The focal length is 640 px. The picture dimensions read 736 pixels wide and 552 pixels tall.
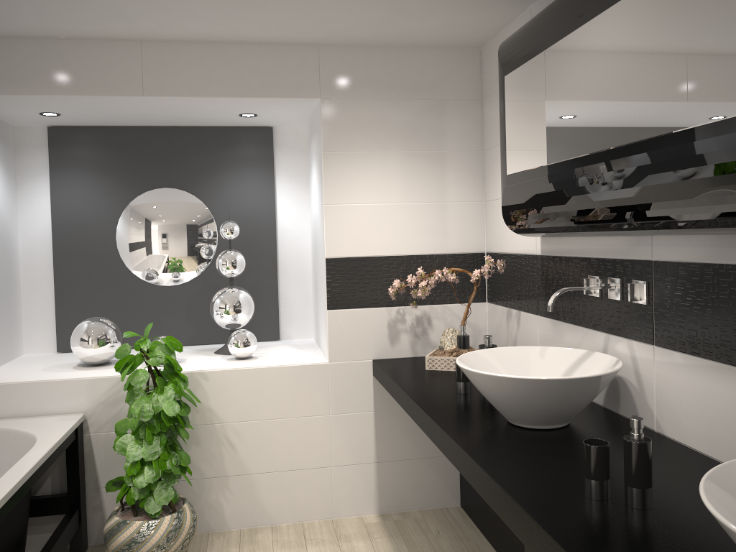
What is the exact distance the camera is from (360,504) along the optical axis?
3439mm

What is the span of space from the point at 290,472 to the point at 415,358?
35.2 inches

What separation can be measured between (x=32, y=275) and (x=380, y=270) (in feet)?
7.15

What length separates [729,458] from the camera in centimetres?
176

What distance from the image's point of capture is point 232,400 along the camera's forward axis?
130 inches

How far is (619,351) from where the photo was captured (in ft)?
7.45

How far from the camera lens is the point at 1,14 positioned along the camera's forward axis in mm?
2794

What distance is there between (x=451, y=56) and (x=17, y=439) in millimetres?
2875

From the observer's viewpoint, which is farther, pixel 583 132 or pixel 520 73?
pixel 520 73

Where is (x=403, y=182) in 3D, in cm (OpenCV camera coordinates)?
(19, -39, 345)

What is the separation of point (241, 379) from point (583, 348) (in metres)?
1.73

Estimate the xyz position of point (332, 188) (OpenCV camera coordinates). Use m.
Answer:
(-0.19, -0.35, 3.38)

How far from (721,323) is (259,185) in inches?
116

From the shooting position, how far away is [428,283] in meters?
3.48

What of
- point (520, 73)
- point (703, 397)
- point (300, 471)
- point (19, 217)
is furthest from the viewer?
point (19, 217)

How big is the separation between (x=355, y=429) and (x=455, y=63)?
206 centimetres

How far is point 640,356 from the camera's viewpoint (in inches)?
84.6

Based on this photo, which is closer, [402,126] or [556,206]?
[556,206]

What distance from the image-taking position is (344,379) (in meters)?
3.41

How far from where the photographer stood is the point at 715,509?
100cm

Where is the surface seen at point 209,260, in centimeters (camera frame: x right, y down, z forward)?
(-101, 3, 406)

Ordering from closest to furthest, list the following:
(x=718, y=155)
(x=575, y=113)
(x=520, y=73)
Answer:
(x=718, y=155) → (x=575, y=113) → (x=520, y=73)
